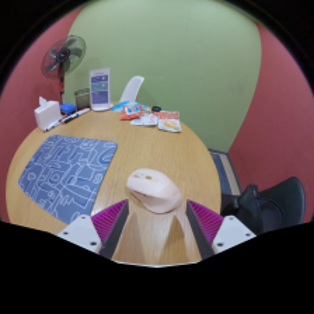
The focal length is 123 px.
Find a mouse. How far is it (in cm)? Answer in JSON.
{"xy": [154, 191], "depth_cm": 20.3}
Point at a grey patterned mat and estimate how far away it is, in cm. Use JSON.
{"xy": [70, 171], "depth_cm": 23.9}
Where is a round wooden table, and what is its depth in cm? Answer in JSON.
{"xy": [98, 119], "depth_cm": 43.4}
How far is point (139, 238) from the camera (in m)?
0.171
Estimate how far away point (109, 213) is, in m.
0.113
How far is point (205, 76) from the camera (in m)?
0.960
